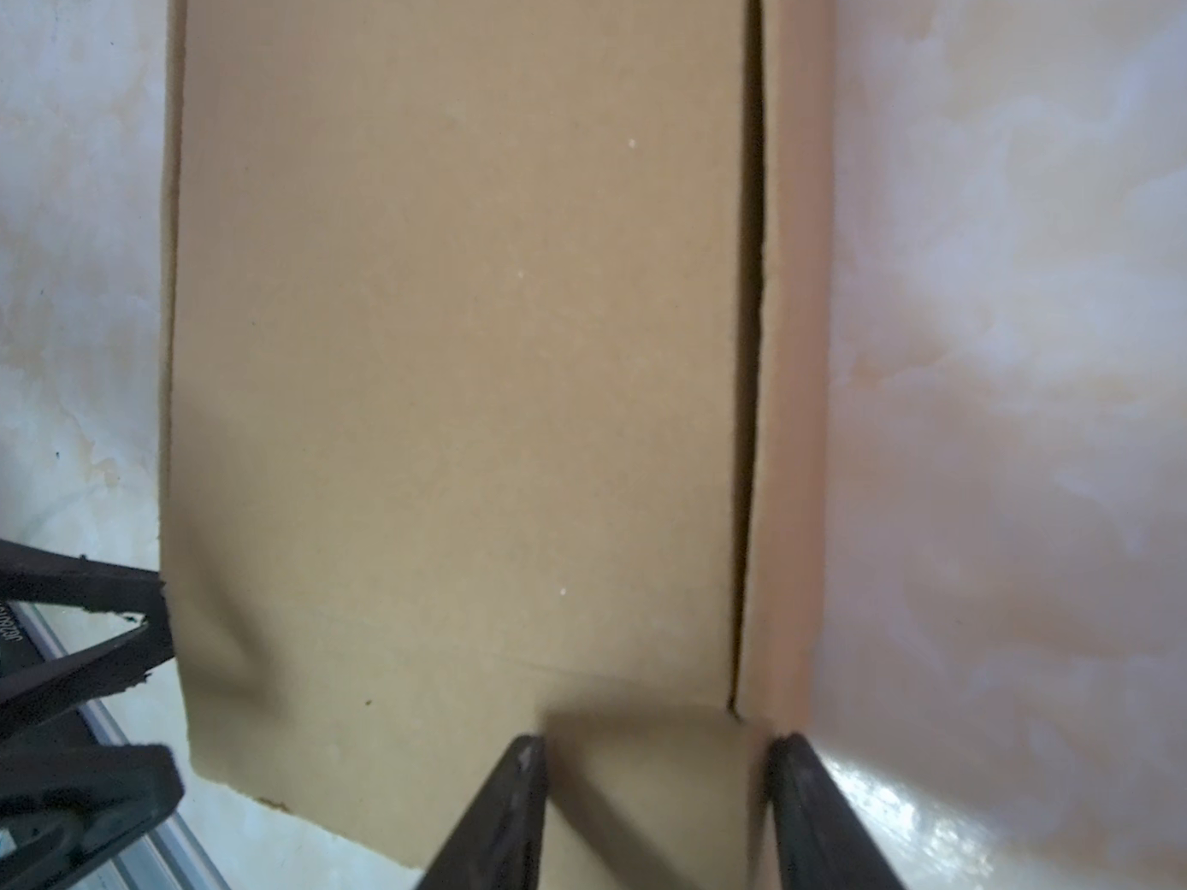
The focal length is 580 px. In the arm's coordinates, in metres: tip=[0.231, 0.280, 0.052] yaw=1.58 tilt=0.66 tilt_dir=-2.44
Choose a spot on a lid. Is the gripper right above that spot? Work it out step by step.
Lid: pixel (457, 326)
Where the gripper would land: (646, 769)
Gap right in the picture: about -0.031 m
Gap up in the picture: about 0.069 m
Picture right, in the arm's axes = (cos(yaw), sin(yaw)) = (cos(1.58), sin(1.58)) = (-0.009, 1.000)
Picture up, in the arm's axes = (-sin(yaw), cos(yaw)) = (-1.000, -0.009)
Move = gap right * picture right + gap up * picture up = -0.031 * (-0.009, 1.000) + 0.069 * (-1.000, -0.009) = (-0.069, -0.032) m
New position = tip + move = (0.231, 0.280) + (-0.069, -0.032) = (0.162, 0.248) m
Distance to move = sqrt((-0.069)^2 + (-0.032)^2) = 0.076 m
Lined up (within 0.02 m)? 0.076 >= 0.02, so no
